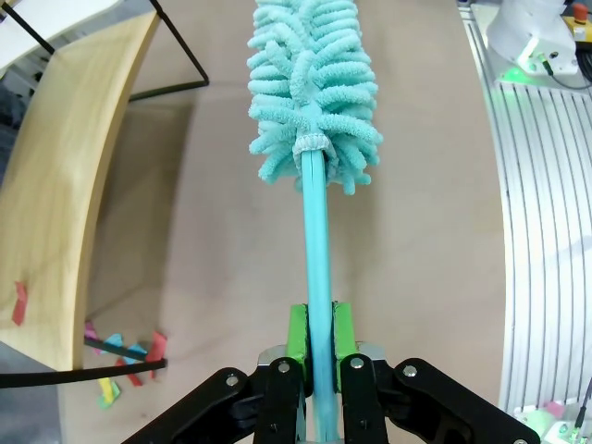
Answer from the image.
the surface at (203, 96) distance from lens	46.3 cm
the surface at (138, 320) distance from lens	39.4 cm
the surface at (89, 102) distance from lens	29.3 cm
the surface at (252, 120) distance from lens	43.4 cm
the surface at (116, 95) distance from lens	28.4 cm
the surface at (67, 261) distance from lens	24.8 cm
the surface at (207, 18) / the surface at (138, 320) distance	52.0 cm
